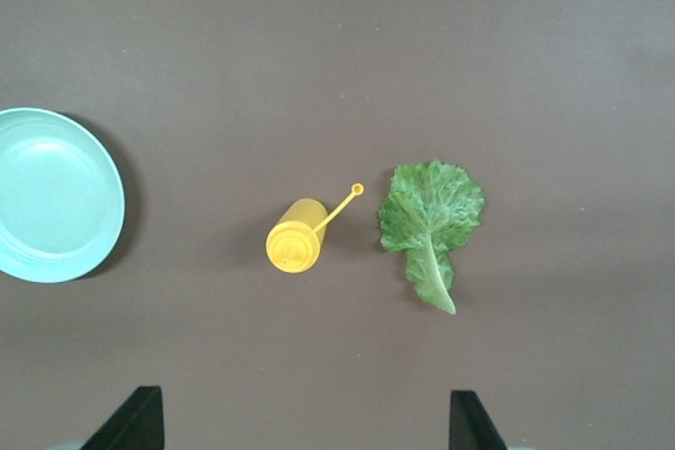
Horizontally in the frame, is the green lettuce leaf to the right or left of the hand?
Right.
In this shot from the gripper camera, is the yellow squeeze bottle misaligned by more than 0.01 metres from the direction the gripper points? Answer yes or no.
Yes.
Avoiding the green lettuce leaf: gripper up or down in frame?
Down.
